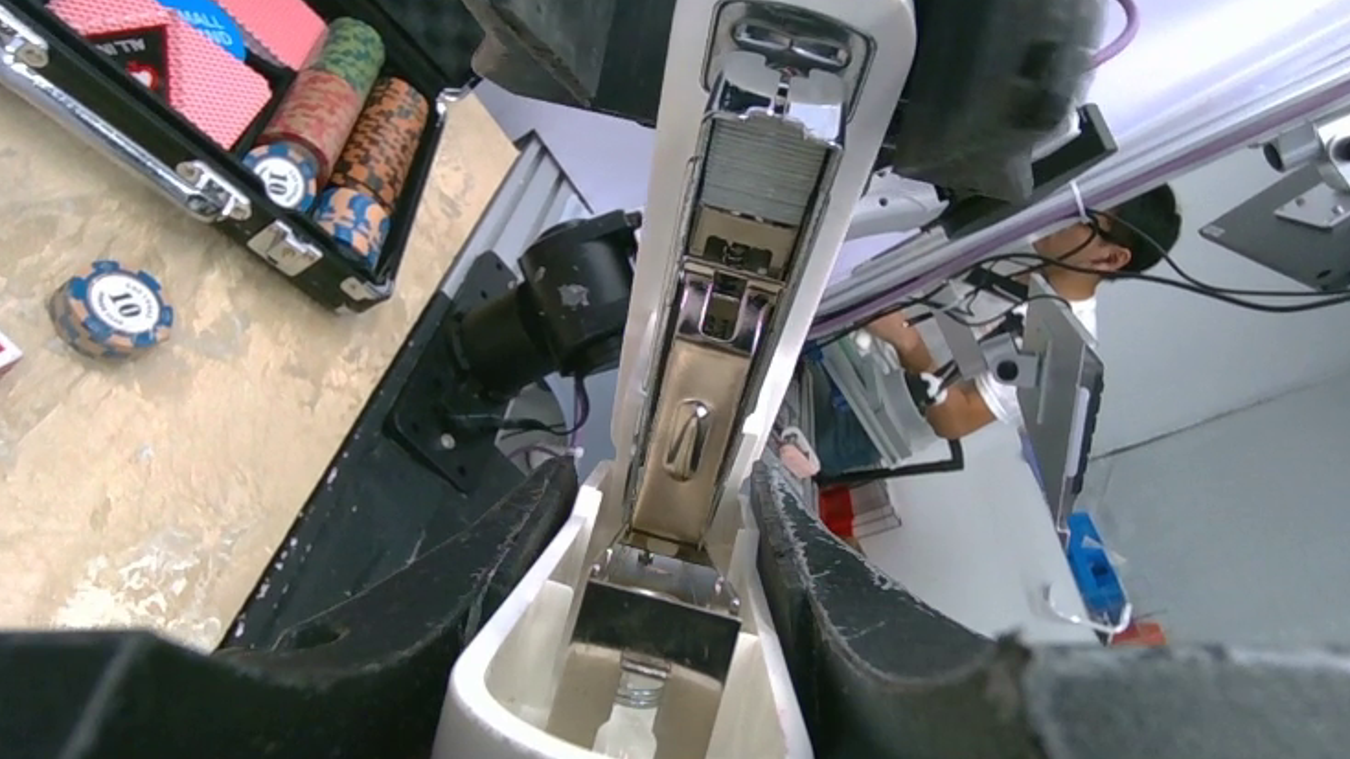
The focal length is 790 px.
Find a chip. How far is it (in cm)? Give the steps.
Position in the image: (109, 311)
Edges: (88, 272), (134, 356)
Size in pixels = √((134 - 88)² + (356 - 272)²) = 96 px
Actual size ≈ 3.8 cm
Distance = focal length × actual size / size in pixels = 790 × 3.8 / 96 = 31.3 cm
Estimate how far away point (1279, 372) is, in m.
2.90
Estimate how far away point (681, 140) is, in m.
0.10
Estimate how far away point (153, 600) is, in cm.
31.0
